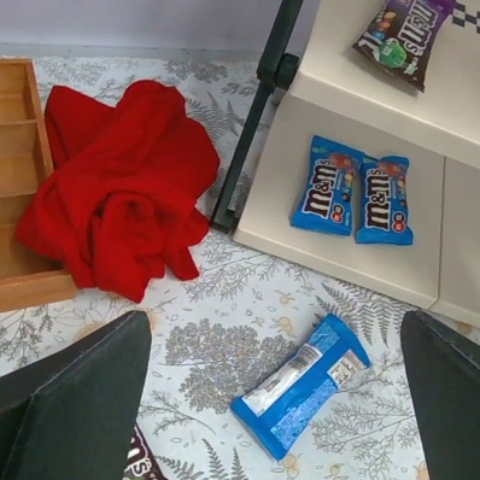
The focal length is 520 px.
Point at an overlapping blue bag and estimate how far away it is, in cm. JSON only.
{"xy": [320, 215], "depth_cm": 54.6}
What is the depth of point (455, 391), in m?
0.105
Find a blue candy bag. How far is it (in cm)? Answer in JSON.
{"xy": [277, 408], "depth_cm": 45.7}
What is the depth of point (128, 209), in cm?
43.9
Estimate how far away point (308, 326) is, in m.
0.528
